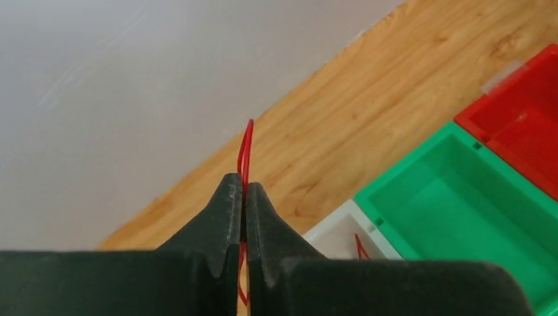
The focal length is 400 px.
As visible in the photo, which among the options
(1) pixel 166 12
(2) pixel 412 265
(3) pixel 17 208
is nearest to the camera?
(2) pixel 412 265

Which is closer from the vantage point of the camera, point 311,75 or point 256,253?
point 256,253

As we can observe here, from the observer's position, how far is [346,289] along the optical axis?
0.113 feet

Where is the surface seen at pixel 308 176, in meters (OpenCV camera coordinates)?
(0.036, 0.022, 0.510)

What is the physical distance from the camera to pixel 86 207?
511 millimetres

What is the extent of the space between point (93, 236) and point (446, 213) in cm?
45.5

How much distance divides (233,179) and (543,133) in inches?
16.35

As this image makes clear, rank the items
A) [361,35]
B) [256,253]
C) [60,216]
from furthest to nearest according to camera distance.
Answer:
[361,35] > [60,216] > [256,253]

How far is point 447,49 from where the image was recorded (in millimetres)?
521

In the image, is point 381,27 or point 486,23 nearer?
point 486,23

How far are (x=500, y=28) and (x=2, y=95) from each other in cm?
56.2

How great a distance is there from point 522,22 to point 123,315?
587mm

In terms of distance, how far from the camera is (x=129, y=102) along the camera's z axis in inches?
17.31

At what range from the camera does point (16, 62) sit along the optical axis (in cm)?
34.3

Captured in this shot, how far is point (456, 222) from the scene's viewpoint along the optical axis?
1.408 feet

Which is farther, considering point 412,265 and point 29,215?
point 29,215

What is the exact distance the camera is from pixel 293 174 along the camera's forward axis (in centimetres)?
51.9

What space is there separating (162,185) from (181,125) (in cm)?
10.7

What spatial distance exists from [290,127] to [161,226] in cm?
22.4

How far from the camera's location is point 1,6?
308 millimetres

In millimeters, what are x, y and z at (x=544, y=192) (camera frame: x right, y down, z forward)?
(214, 27, 344)

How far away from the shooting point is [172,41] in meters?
0.418

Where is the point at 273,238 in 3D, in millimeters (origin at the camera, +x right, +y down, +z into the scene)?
(-1, 18, 91)
